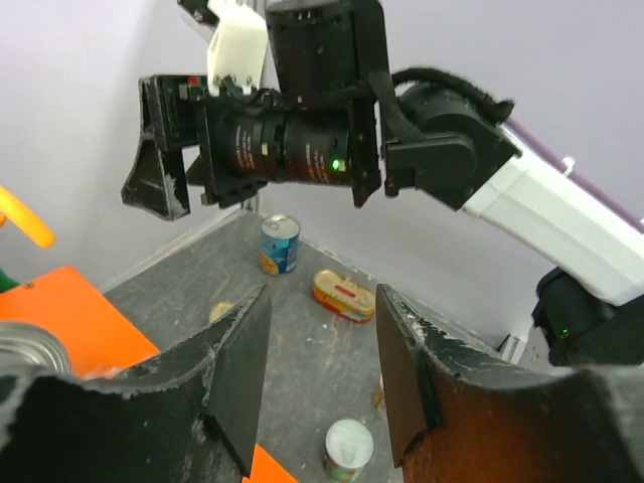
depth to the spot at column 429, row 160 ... 237 millimeters
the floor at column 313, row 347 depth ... 752 millimeters
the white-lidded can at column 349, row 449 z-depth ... 545 millimeters
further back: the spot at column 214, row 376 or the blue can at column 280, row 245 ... the blue can at column 280, row 245
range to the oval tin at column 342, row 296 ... 814 millimeters
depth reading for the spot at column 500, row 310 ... 828 millimeters
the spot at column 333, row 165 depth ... 257 millimeters
